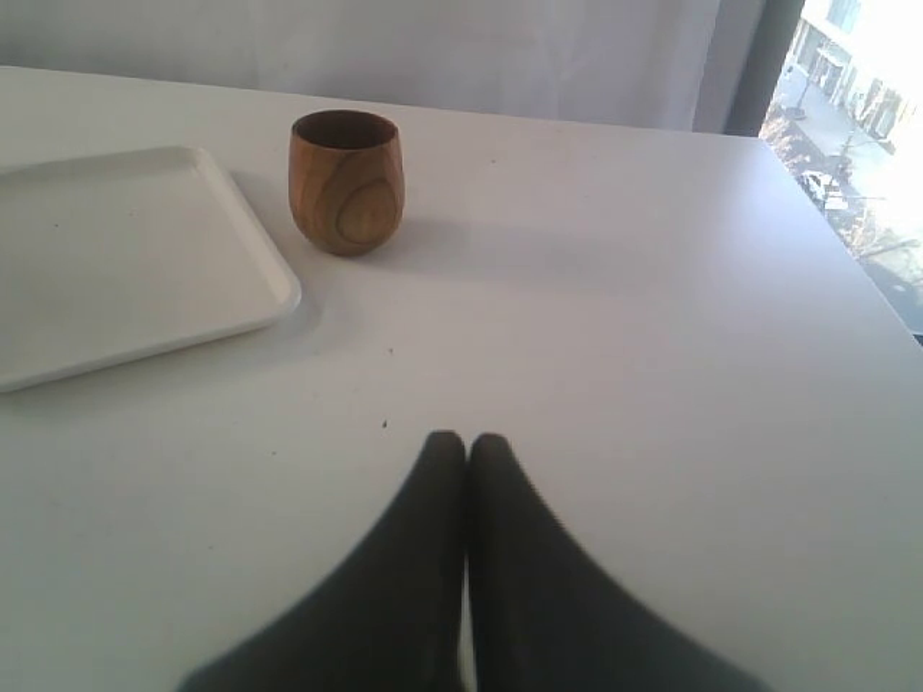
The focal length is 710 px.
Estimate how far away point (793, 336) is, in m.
0.45
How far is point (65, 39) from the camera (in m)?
0.77
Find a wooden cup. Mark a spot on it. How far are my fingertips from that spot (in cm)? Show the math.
Where the fingertips would meet: pixel (469, 512), depth: about 12.0 cm
Wooden cup: pixel (345, 179), depth: about 46.3 cm
Forward = object depth - fingertip depth = 46.3 - 12.0 = 34.3 cm
Right of the fingertips: about -7.6 cm
Down from the fingertips: about -12.1 cm
Distance = sqrt(forward^2 + right^2 + down^2) = sqrt(34.3^2 + (-7.6)^2 + (-12.1)^2) = 37.2 cm
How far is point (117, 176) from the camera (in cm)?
56.1
